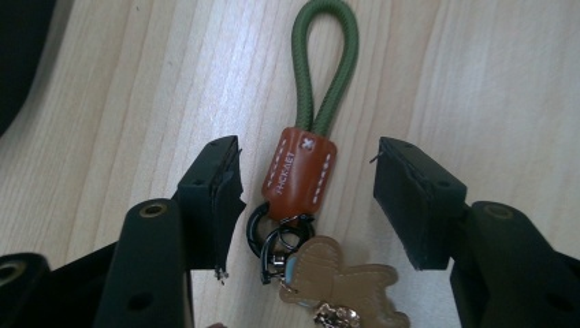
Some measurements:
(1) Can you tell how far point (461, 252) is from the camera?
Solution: Close to 7.3 cm.
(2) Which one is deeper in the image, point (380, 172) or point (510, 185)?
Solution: The more distant is point (510, 185).
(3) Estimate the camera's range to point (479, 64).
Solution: The depth is 14.0 cm.
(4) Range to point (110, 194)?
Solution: Roughly 13.5 cm.
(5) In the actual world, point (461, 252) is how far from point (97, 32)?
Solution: Approximately 17.1 cm.
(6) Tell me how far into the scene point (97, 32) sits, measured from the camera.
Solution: 13.9 cm from the camera.
